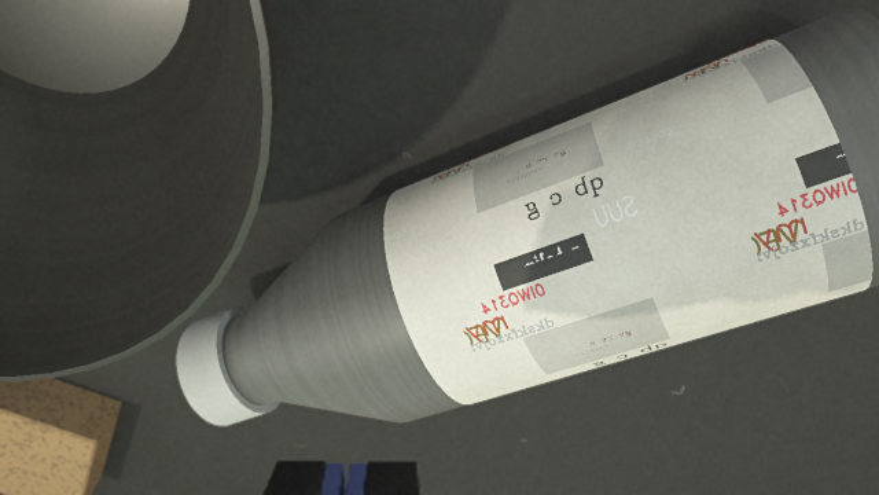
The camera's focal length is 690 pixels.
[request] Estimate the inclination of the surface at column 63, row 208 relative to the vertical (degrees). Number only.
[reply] 34
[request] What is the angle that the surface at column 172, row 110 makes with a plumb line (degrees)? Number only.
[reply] 39
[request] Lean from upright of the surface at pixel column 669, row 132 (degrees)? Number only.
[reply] 23
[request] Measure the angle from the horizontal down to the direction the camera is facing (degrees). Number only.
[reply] 56
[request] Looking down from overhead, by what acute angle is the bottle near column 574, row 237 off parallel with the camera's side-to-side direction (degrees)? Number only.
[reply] 26
